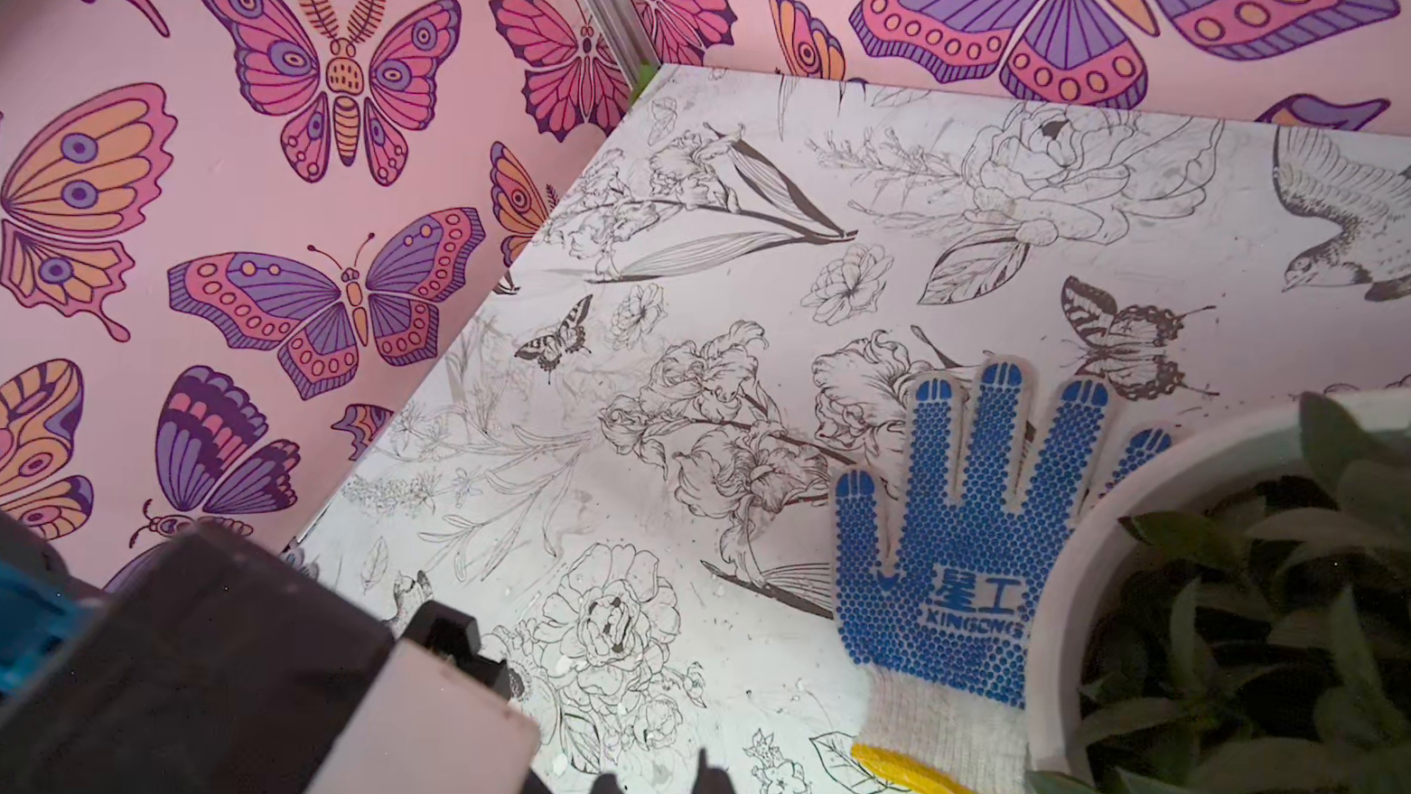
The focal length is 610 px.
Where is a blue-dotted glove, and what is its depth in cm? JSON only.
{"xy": [933, 621], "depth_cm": 31.1}
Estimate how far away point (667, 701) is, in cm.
36.5
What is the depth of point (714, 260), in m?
0.502
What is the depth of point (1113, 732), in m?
0.147
